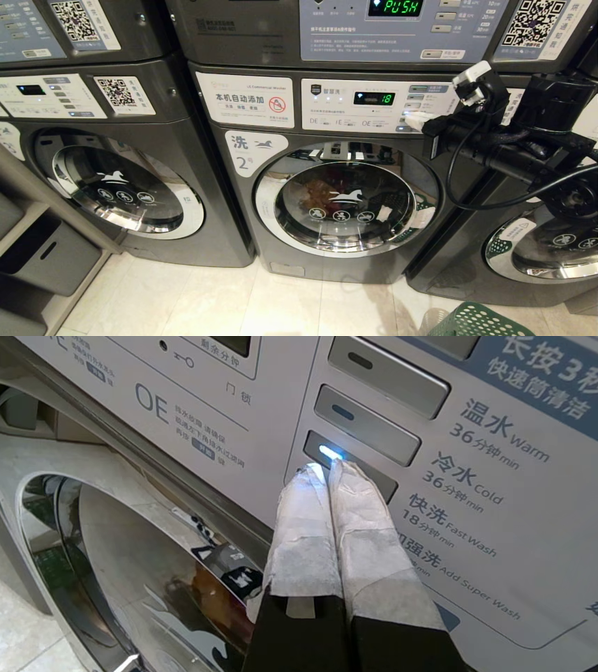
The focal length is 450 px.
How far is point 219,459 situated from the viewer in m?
0.16

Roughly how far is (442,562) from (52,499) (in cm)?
44.8

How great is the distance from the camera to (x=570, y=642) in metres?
0.12

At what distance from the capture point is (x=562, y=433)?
0.305 ft

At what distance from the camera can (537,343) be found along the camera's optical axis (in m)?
0.09

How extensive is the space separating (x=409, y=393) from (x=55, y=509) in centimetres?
47.3

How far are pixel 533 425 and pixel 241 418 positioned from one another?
0.09 meters

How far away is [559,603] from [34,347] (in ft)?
0.75

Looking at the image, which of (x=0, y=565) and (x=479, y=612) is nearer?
(x=479, y=612)

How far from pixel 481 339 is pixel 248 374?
0.07 metres

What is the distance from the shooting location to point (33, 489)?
0.42m

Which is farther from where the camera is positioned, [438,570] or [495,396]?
[438,570]

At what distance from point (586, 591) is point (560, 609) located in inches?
0.41

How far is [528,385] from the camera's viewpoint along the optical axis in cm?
9.1

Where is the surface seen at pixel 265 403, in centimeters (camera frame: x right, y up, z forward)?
(-1.0, 3.1, 13.6)

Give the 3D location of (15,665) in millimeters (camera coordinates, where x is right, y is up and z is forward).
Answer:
(-586, -334, 913)

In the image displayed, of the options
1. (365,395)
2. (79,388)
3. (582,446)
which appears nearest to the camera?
(582,446)

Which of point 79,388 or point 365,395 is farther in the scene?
point 79,388

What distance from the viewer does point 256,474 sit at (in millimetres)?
157

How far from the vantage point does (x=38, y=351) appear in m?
0.20

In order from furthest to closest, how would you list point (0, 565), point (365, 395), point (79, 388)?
point (0, 565), point (79, 388), point (365, 395)

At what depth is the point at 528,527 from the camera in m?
0.11

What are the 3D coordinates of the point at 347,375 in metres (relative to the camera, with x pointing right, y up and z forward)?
(0.012, 0.033, 0.113)
